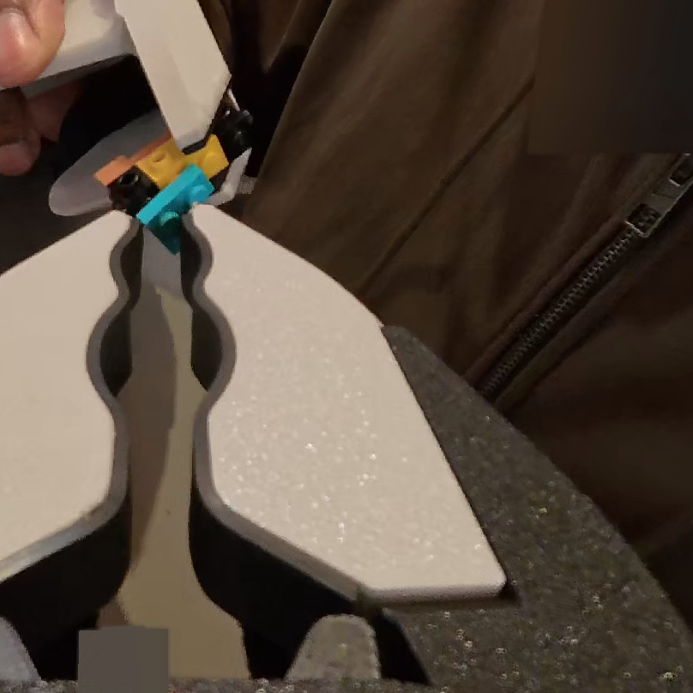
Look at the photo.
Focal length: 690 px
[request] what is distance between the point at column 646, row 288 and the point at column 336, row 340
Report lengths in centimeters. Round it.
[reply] 19 centimeters
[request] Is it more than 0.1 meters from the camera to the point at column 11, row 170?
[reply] Yes
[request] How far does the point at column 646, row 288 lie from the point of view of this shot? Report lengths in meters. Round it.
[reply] 0.26 meters
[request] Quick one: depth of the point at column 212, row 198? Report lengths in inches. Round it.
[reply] 6 inches
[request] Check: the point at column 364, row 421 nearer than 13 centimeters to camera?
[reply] Yes
